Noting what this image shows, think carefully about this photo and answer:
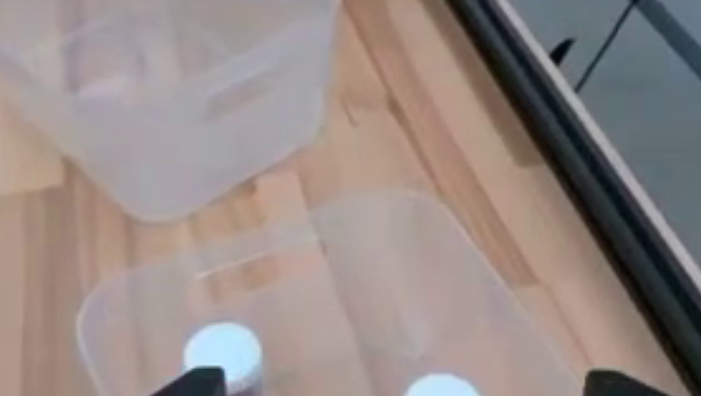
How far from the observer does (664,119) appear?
1815 millimetres

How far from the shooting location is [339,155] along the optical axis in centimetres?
44.9

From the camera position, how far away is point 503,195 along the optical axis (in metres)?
0.431

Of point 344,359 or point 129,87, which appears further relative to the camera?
point 129,87

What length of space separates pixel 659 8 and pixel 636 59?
0.818 feet

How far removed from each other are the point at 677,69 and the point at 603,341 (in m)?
1.746

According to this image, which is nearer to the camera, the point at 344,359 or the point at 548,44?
the point at 344,359

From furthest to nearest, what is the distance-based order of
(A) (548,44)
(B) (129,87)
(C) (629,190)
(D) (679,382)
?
(A) (548,44), (B) (129,87), (C) (629,190), (D) (679,382)

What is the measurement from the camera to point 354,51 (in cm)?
51.8

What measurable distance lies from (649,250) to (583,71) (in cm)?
161.3

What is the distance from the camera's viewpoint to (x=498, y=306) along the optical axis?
376mm

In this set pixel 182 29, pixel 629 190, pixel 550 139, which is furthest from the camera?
pixel 182 29

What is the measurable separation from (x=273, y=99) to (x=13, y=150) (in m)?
0.152

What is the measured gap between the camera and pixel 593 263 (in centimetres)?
39.8

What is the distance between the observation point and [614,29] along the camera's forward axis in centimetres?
203.6

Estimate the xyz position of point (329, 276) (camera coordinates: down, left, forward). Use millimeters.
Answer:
(38, 10, 388)

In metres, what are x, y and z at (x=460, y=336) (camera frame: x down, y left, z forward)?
(0.062, -0.049, 0.364)

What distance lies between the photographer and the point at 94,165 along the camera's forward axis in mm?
408

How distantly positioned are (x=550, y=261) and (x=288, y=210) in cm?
13.3

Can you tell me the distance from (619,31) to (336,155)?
177.4 centimetres

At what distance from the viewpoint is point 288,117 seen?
0.426 m

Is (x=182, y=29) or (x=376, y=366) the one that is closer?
(x=376, y=366)

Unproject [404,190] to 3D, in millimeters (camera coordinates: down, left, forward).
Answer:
(-3, -28, 421)
